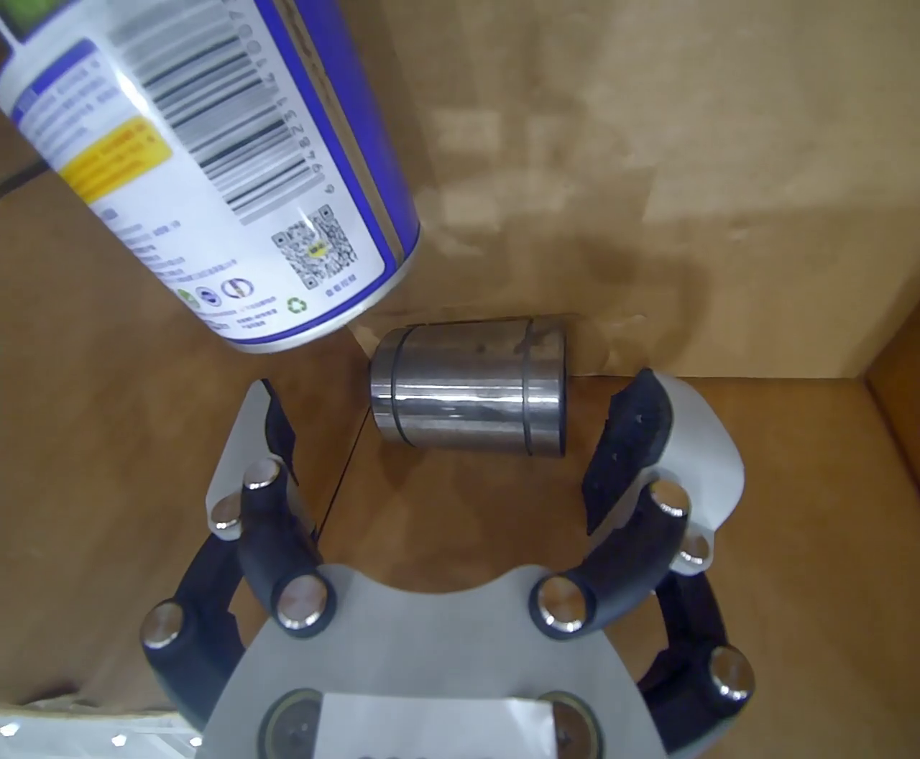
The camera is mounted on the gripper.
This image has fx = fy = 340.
Q: how wide the shiny metal cylinder is?
A: 5.0 cm.
Q: Estimate the distance that separates the shiny metal cylinder seen at (467, 404) and the spray can seen at (209, 158).
A: 9.7 cm.
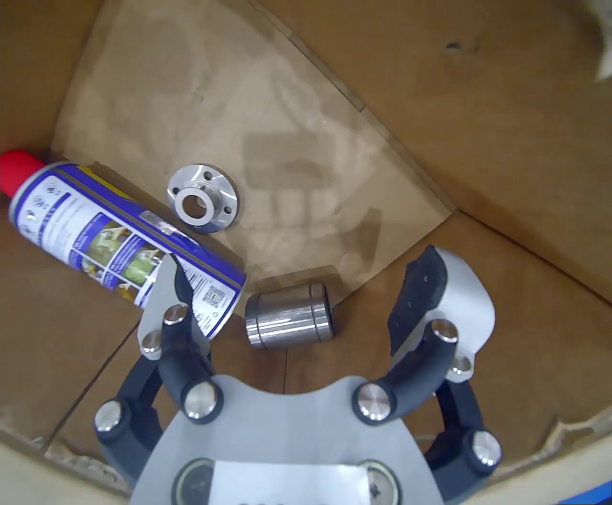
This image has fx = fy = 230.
Q: how wide the steel cylinder is?
A: 4.9 cm.
Q: Estimate the distance that separates the steel cylinder seen at (288, 316) and the spray can seen at (120, 249).
A: 12.6 cm.
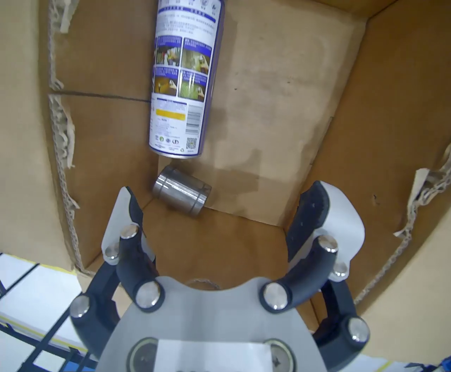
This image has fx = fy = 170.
Q: how wide the short metal cylinder is?
A: 4.8 cm.
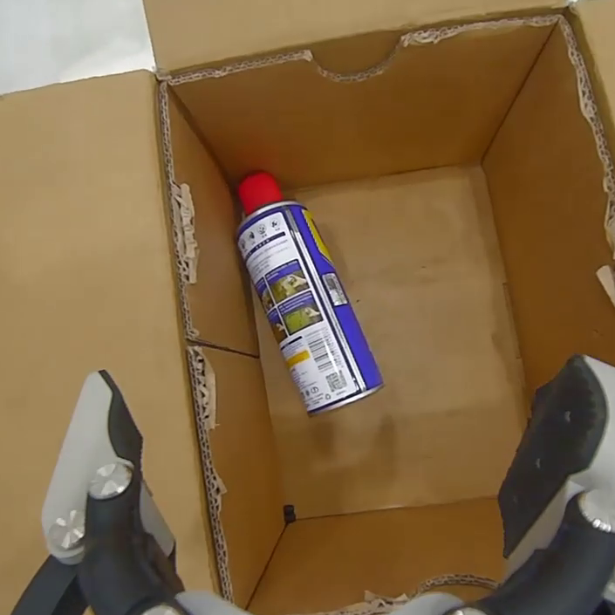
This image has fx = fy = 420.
Q: how wide the can is?
A: 6.1 cm.
